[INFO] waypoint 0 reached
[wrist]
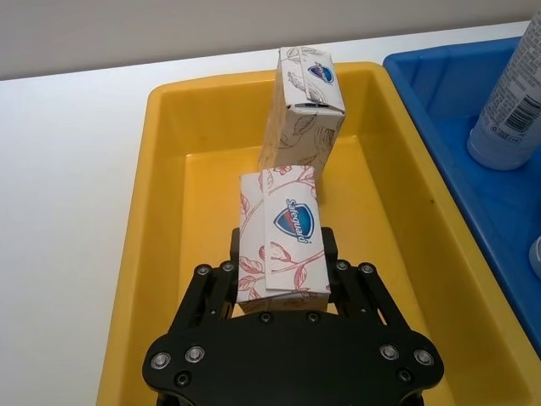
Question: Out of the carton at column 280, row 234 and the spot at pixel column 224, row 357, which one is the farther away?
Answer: the carton at column 280, row 234

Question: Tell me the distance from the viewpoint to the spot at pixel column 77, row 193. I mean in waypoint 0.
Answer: 29.0 cm

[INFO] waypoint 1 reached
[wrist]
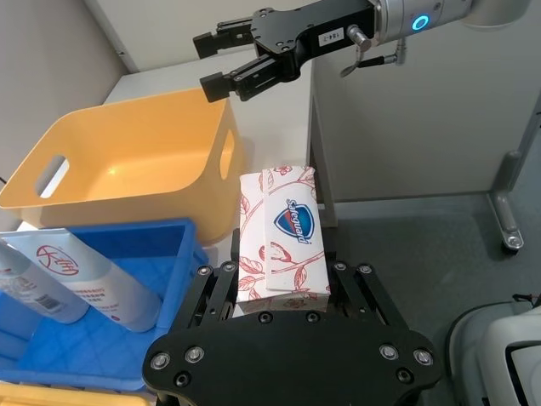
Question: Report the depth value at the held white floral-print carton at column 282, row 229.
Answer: 14.9 cm

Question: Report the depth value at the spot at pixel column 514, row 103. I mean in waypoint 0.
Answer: 23.6 cm

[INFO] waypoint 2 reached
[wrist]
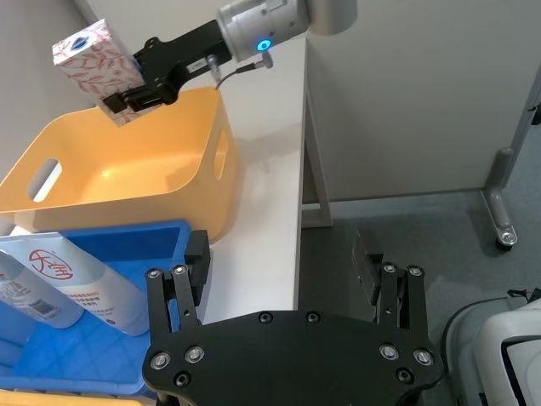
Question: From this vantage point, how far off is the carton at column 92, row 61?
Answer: 32.0 cm

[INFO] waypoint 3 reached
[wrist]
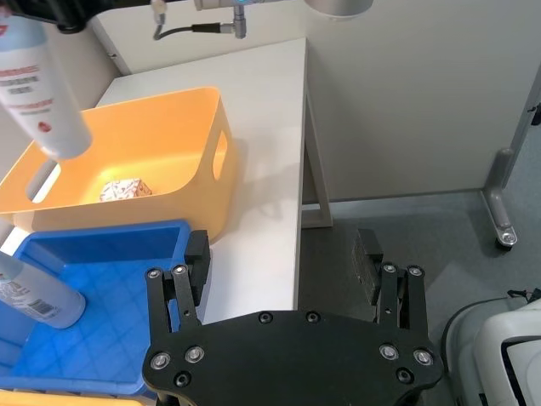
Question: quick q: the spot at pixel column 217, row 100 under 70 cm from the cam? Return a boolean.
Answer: true

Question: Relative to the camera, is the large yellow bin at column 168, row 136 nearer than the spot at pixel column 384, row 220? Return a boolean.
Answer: true

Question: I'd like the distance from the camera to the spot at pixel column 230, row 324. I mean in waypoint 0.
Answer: 10.9 cm

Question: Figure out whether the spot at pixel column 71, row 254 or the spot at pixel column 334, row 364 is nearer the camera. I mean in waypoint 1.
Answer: the spot at pixel column 334, row 364

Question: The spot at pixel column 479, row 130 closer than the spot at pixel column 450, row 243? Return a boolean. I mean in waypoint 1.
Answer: true

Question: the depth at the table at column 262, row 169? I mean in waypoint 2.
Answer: 52.6 cm

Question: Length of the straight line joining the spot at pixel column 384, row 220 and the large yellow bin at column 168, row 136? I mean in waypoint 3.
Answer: 99.9 cm

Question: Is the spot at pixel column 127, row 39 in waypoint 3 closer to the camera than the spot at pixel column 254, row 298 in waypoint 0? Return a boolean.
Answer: false

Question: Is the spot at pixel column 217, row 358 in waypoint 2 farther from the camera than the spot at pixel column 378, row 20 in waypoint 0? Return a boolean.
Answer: false

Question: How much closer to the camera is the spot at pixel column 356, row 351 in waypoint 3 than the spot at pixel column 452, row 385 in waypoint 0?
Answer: 7.3 cm

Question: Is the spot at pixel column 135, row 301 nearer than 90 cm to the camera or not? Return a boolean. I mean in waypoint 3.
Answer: true

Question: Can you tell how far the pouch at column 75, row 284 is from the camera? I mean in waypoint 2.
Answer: 30.7 cm

